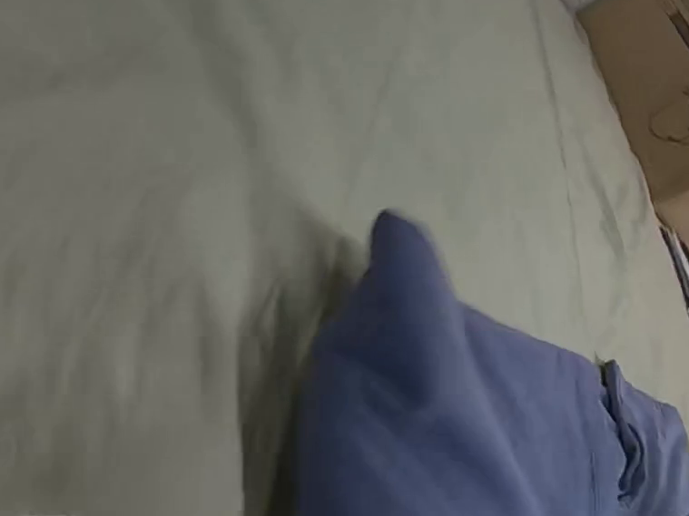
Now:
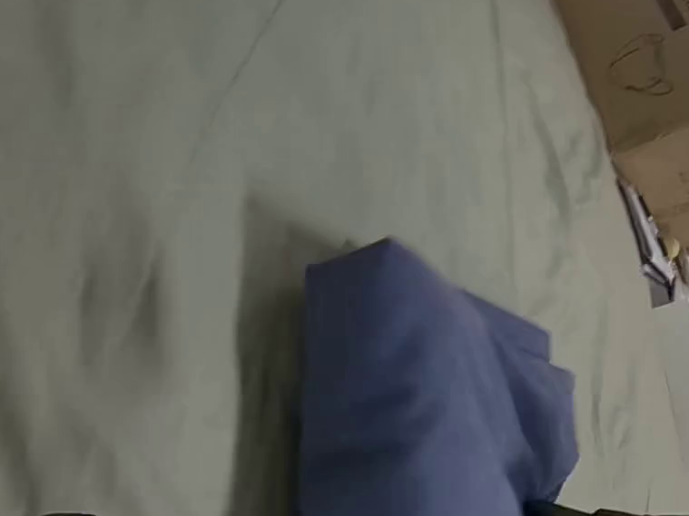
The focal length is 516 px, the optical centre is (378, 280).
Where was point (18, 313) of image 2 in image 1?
[224, 321]
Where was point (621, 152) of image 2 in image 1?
[663, 201]
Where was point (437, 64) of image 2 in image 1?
[508, 125]
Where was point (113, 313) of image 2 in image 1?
[297, 325]
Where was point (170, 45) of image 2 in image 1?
[315, 108]
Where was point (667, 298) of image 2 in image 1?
out of view
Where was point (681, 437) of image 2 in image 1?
out of view
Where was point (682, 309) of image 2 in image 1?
out of view
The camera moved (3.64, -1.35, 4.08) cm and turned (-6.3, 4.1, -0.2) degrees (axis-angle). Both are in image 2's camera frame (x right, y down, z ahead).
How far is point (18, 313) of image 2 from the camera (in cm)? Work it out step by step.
Match in image 1: (224, 321)
Lens distortion: too large to triangulate
Depth by eye ≈ 11.9 cm
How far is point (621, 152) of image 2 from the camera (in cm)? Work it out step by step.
Match in image 1: (663, 201)
Lens distortion: too large to triangulate
Depth by eye ≈ 78.0 cm
